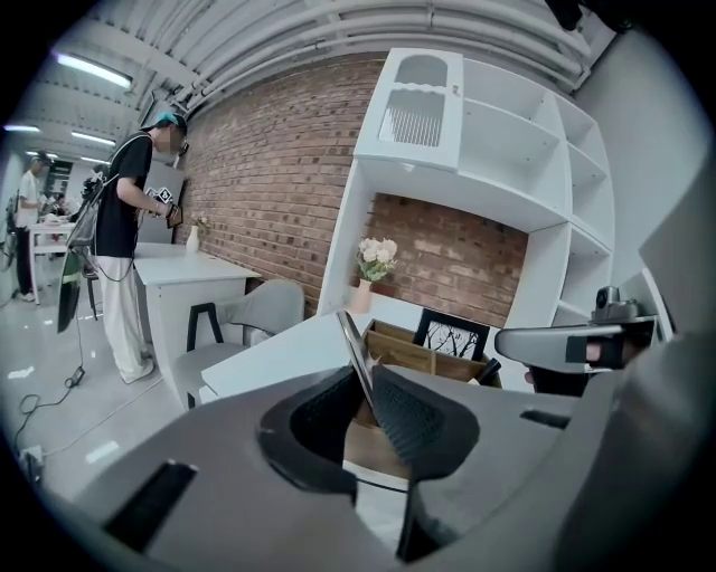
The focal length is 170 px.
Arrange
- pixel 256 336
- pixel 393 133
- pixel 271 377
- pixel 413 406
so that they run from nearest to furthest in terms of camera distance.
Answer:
pixel 413 406
pixel 271 377
pixel 393 133
pixel 256 336

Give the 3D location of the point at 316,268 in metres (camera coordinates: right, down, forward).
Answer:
(-0.226, -0.086, 0.851)

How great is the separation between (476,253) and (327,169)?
841 mm

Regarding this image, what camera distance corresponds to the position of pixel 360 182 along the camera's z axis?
0.513 meters

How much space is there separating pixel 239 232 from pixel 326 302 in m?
0.938

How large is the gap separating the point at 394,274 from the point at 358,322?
30.3 centimetres

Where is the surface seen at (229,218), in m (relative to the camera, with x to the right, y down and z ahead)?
(-0.952, -0.491, 1.011)

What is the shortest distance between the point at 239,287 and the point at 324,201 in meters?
0.654

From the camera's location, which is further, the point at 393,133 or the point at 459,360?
the point at 393,133

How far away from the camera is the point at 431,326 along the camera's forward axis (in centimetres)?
24.3

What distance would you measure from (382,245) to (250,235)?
2.979ft

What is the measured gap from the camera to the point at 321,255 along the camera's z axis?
836 mm

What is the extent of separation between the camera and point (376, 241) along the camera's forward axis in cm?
55.7

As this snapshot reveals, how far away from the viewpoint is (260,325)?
2.514 ft

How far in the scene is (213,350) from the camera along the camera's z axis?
1.988ft

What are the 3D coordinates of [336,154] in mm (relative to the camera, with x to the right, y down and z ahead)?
(-126, -697, 763)

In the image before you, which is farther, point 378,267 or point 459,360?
point 378,267

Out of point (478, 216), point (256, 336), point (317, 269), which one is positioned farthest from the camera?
point (256, 336)

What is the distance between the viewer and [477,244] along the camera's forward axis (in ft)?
2.107

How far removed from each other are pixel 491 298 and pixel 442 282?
24.6 cm

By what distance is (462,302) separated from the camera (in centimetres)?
68.3

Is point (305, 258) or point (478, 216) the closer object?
point (478, 216)

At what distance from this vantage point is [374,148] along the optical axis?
0.411 meters
